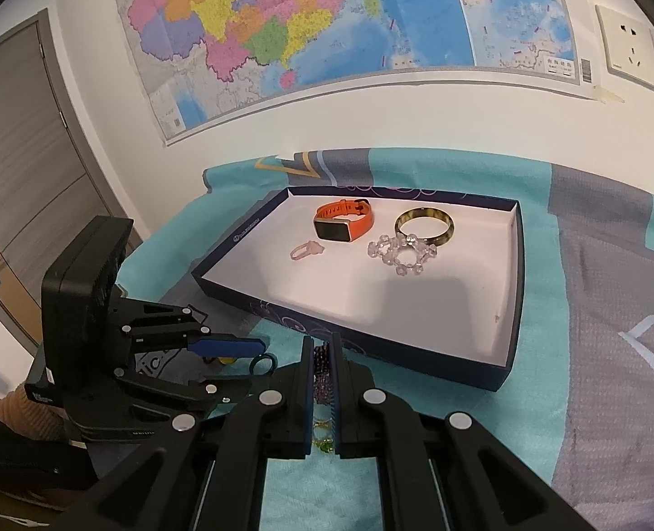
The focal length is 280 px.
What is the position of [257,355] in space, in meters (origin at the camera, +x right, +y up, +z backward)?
(-0.055, -0.071, -0.207)

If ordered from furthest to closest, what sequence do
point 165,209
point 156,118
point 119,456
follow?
point 165,209 → point 156,118 → point 119,456

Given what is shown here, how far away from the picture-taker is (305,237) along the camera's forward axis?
317 mm

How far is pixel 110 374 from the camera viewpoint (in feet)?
0.397

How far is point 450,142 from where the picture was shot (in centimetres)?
31.3

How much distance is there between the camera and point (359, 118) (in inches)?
14.17

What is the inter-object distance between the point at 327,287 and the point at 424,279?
0.281 feet

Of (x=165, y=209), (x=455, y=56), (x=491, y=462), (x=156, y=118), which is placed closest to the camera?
(x=491, y=462)

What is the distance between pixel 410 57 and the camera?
0.860 feet

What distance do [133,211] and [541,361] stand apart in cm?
161.6

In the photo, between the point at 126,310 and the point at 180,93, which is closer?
the point at 126,310

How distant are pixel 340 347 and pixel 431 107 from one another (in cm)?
32.8

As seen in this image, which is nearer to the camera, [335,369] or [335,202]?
[335,369]

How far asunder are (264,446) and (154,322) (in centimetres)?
17.1

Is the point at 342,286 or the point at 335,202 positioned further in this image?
the point at 335,202

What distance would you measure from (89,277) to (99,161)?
146.3cm

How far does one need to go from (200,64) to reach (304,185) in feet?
1.144

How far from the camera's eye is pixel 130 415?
0.106 metres

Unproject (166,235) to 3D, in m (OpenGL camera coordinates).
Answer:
(-0.304, 0.059, -0.462)

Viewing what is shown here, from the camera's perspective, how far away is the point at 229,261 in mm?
310

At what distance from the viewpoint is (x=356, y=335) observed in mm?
172

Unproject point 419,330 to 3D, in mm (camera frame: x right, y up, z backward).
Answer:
(67, -46, -190)

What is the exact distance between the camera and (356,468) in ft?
0.422
